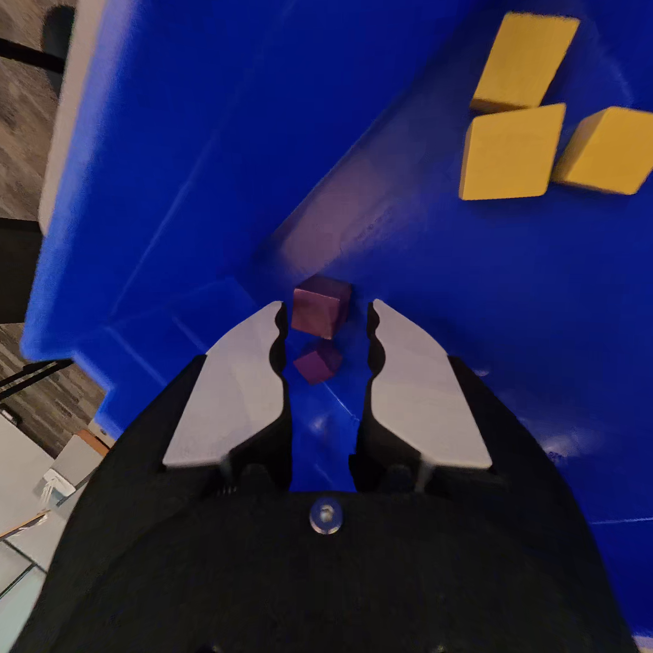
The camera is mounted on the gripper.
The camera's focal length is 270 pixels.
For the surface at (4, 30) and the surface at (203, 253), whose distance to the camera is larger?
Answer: the surface at (4, 30)
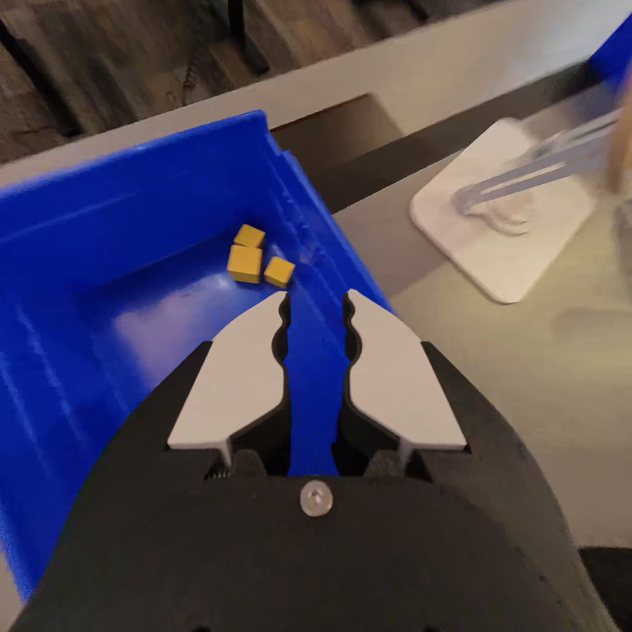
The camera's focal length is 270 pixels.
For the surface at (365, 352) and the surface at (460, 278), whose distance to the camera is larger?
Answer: the surface at (460, 278)
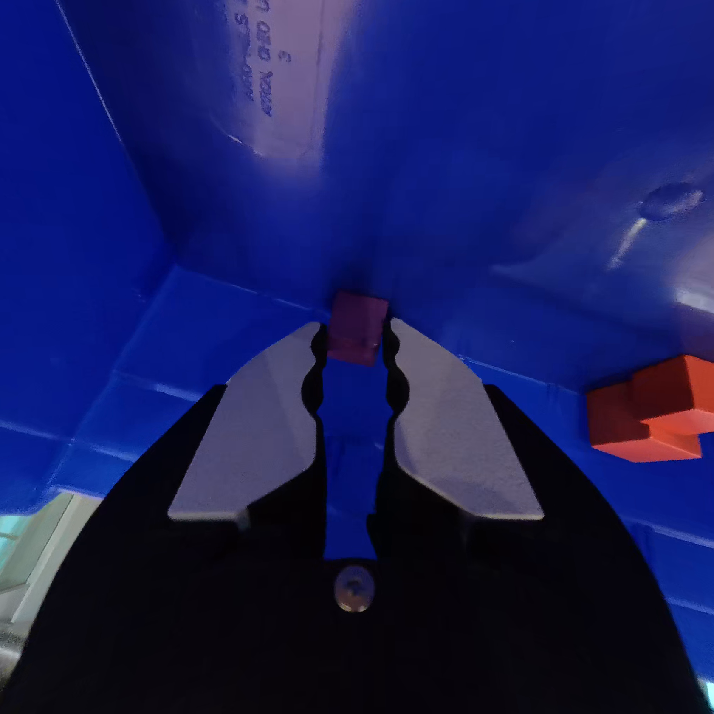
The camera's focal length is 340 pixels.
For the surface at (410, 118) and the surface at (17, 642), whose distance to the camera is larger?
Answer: the surface at (17, 642)
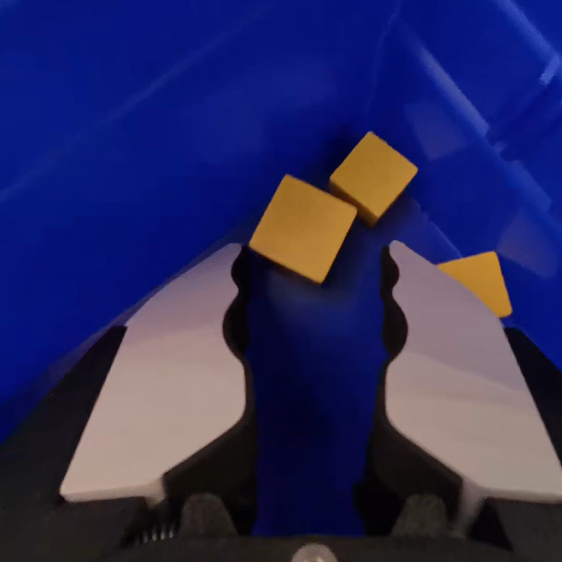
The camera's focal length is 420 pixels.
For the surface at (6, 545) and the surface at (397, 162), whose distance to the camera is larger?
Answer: the surface at (397, 162)
